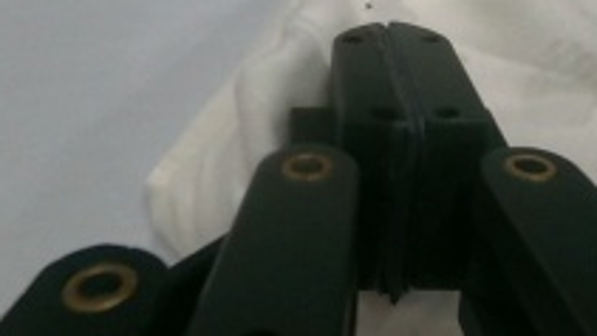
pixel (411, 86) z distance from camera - 9 centimeters
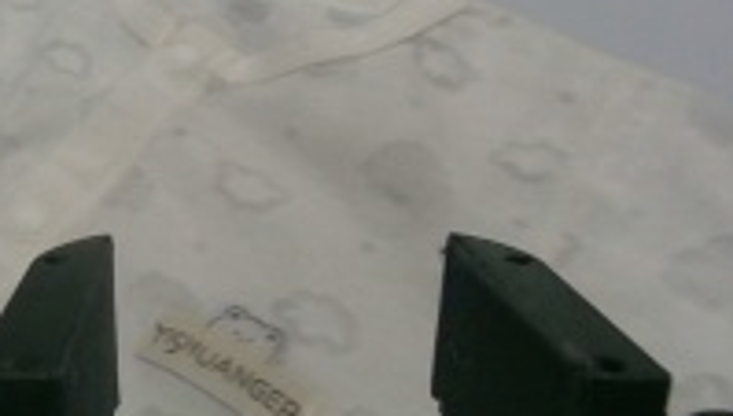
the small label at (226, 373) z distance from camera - 17 centimeters
